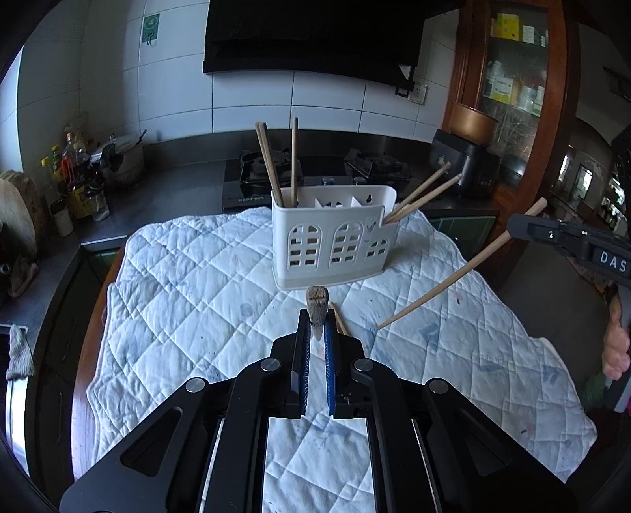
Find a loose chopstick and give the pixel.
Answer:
(340, 324)

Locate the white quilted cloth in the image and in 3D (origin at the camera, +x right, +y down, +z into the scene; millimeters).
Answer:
(189, 284), at (-210, 48, 356)

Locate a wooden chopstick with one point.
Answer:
[318,308]

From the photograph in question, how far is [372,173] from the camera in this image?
2.759 feet

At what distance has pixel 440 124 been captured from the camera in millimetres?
1097

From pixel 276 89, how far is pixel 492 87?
3.479 ft

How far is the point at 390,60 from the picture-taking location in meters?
0.760

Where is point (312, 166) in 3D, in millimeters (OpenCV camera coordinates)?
(-24, -342, 898)

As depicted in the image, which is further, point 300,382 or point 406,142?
point 406,142

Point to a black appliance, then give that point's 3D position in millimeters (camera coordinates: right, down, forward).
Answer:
[465,166], at (584, -351, 790)

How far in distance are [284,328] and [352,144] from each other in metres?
0.969

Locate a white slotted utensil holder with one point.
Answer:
[333,241]

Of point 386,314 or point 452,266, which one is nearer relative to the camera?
point 386,314

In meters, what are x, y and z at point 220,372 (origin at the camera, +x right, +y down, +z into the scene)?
(-0.119, 0.143, 0.255)

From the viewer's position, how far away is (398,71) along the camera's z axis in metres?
0.813

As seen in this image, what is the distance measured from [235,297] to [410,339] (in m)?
0.265

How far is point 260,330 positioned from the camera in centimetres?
31.1

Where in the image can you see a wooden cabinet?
(513, 91)

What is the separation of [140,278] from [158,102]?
2.633ft

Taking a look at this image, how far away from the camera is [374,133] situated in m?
1.056

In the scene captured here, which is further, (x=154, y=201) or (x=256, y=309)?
(x=154, y=201)

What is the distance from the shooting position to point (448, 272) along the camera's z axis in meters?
0.444

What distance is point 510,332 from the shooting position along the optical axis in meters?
0.329
